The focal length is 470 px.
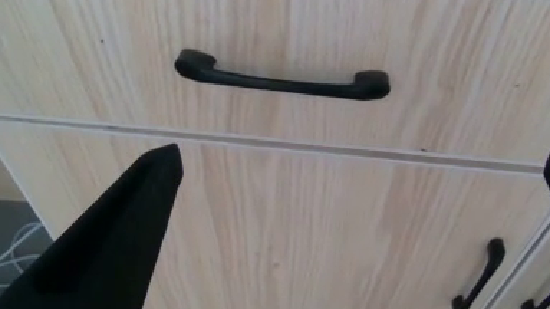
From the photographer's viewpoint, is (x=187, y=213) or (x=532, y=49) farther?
(x=187, y=213)

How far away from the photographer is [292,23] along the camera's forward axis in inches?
9.77

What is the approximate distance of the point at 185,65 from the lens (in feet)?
0.850

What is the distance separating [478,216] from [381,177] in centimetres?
8.6

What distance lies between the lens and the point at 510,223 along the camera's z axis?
0.340 metres

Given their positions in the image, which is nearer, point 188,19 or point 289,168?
point 188,19

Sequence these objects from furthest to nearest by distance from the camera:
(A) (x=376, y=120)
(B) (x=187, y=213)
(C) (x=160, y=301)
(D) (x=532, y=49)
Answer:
(C) (x=160, y=301) > (B) (x=187, y=213) > (A) (x=376, y=120) > (D) (x=532, y=49)

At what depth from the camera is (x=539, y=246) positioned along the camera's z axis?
0.356 metres

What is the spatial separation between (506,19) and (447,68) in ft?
0.126

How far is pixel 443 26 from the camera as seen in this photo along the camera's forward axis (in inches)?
9.21

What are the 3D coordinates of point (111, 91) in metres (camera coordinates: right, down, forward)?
(-0.098, -0.038, 0.306)

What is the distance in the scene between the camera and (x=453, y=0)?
0.223 meters

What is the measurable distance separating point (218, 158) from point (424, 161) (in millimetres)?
140

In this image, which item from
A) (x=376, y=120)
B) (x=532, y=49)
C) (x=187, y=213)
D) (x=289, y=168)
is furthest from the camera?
(x=187, y=213)

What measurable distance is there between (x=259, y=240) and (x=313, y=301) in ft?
0.387

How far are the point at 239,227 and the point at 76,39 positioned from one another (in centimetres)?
18.7

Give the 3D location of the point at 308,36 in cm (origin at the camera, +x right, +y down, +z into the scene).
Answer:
(1.8, -6.1, 25.2)

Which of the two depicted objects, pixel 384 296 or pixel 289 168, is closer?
pixel 289 168

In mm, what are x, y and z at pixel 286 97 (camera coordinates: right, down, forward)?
(8, -33, 283)

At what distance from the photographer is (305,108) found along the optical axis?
28.8 centimetres

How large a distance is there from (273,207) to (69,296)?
287 mm

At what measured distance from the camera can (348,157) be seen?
31.3 cm

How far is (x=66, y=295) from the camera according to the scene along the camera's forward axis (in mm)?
84
